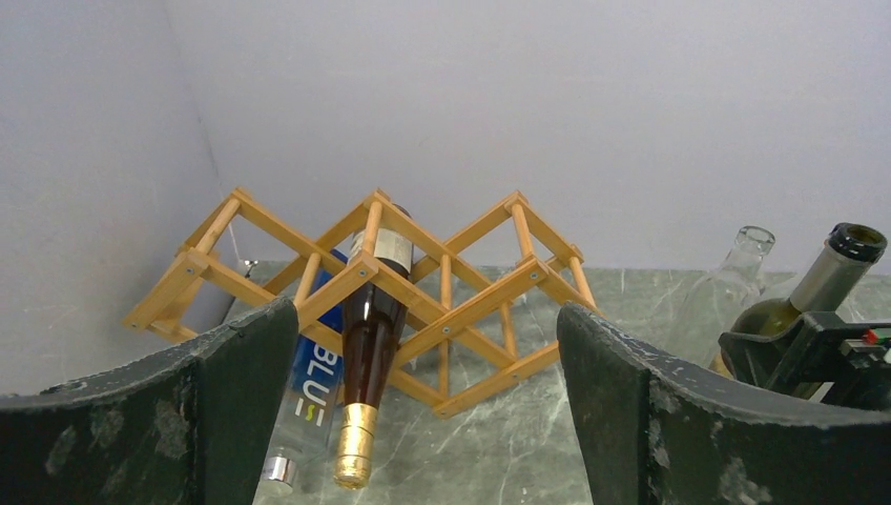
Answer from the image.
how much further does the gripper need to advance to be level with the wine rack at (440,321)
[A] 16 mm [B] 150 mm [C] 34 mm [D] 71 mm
[B] 150 mm
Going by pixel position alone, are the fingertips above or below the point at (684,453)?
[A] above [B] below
[A] above
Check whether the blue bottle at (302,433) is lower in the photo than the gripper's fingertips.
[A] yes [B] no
[A] yes
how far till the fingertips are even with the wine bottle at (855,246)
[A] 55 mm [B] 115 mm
[B] 115 mm
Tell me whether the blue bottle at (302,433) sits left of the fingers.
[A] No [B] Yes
[B] Yes
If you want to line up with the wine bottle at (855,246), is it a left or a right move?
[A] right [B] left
[A] right
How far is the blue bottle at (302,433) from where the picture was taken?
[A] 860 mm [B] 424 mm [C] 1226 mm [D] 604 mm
[B] 424 mm
